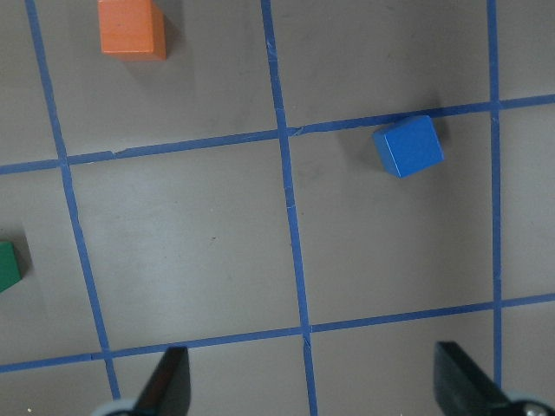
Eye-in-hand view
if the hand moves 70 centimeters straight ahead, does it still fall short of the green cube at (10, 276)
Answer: No.
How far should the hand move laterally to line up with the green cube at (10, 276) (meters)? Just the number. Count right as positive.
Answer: -0.315
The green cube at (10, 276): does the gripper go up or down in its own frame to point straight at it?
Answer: down
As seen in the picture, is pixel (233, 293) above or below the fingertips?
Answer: Above.
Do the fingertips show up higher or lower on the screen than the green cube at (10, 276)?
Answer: Lower.
